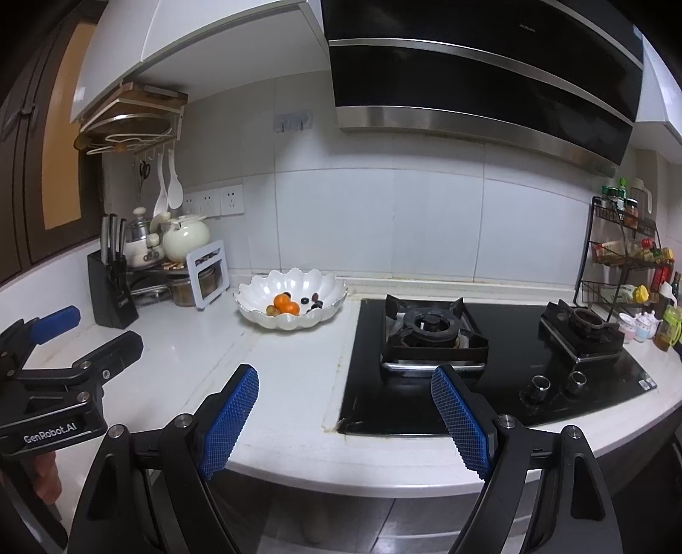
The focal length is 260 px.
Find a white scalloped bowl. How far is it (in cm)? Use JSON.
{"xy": [254, 297], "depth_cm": 67.4}
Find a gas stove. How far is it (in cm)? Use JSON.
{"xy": [541, 366], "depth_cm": 41.7}
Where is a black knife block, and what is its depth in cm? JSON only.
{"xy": [122, 310], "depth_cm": 55.5}
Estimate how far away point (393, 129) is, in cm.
55.7
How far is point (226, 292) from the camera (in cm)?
79.4
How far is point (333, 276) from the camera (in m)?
0.727
